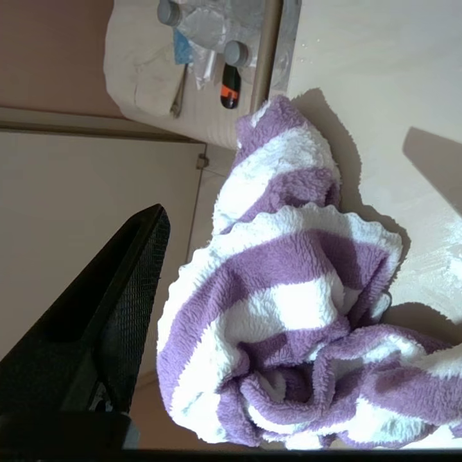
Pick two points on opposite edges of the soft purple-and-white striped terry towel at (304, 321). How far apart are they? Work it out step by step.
Real size ≈ 15.6 cm
Edges: (180, 424), (401, 242)
Apparent size = √((401 - 180)² + (424 - 242)²) = 286 px
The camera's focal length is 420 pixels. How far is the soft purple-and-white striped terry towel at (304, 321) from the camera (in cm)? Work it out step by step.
Distance from the camera = focal length × real size / apparent size = 420 × 15.6 / 286 = 22.9 cm
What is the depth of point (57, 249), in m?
1.207
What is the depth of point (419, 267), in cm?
22.6
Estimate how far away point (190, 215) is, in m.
1.519
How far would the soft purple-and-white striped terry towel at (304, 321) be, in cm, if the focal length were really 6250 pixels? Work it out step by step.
Distance from the camera = focal length × real size / apparent size = 6250 × 15.6 / 286 = 340.9 cm
